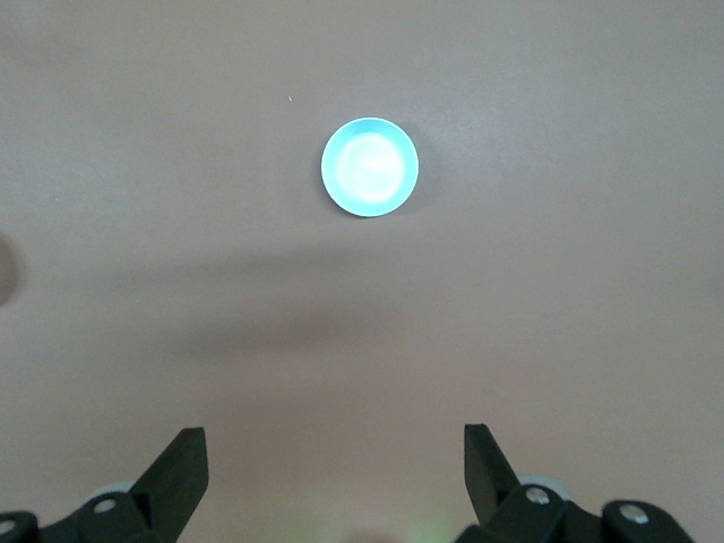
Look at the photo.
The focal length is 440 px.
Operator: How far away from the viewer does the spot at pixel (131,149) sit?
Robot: 23.1 inches from the camera.
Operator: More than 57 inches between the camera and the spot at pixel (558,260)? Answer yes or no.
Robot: no
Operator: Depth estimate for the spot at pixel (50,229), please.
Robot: 24.0 inches or so.
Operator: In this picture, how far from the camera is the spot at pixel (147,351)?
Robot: About 25.2 inches from the camera.
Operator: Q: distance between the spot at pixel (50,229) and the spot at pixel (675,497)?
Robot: Approximately 39.3 inches.
